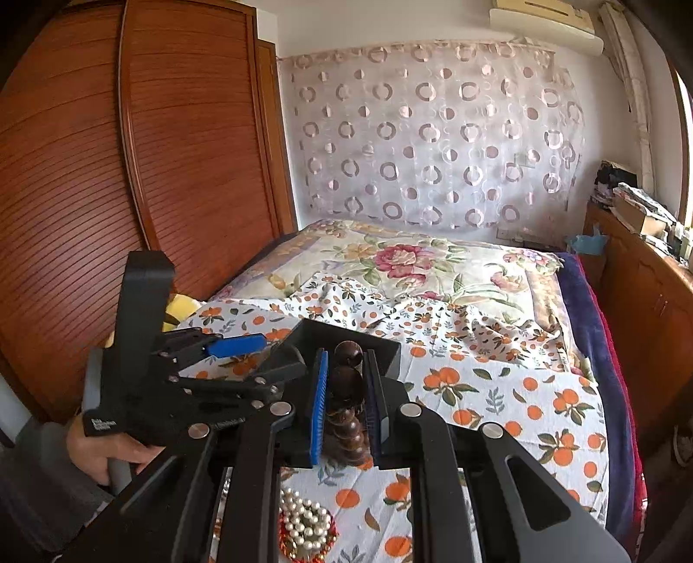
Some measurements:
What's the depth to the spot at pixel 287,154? ~2.120 m.
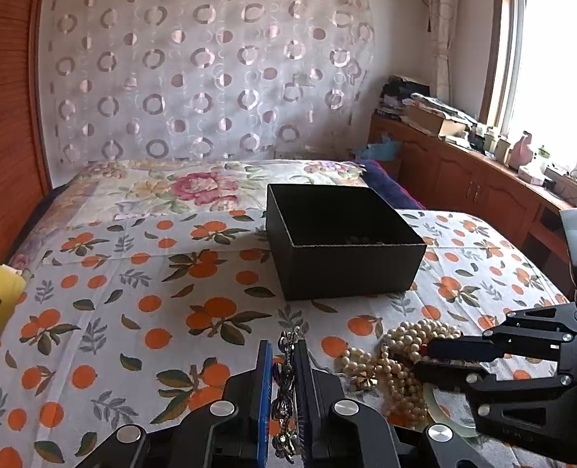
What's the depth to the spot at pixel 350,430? ~0.061 m.
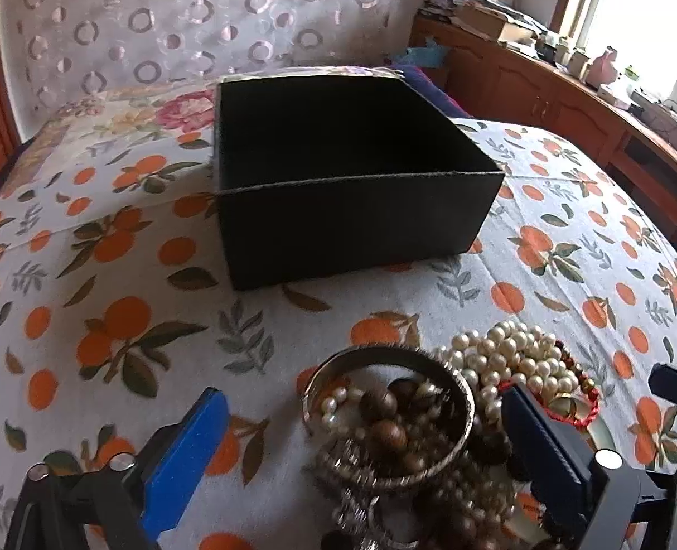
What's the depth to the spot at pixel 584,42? ~1.182 m.
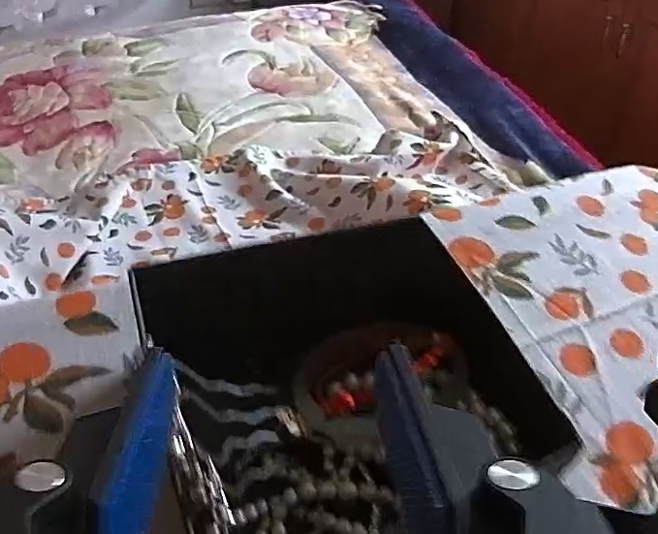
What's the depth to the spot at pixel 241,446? ~0.198 m.
